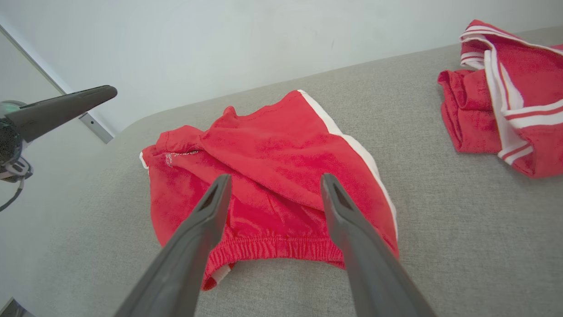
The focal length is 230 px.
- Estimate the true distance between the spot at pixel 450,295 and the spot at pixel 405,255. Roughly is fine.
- Roughly 3 centimetres.
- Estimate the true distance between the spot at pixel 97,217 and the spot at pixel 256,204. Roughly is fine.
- Roughly 29 centimetres.
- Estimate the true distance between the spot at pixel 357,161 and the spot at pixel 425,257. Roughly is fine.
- Roughly 8 centimetres.
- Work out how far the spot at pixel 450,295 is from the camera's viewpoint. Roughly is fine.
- Roughly 13 centimetres.
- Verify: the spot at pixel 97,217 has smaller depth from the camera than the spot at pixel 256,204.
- No.
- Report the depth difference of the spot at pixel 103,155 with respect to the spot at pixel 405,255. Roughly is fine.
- Roughly 35 centimetres.
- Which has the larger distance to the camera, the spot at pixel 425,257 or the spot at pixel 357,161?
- The spot at pixel 357,161.
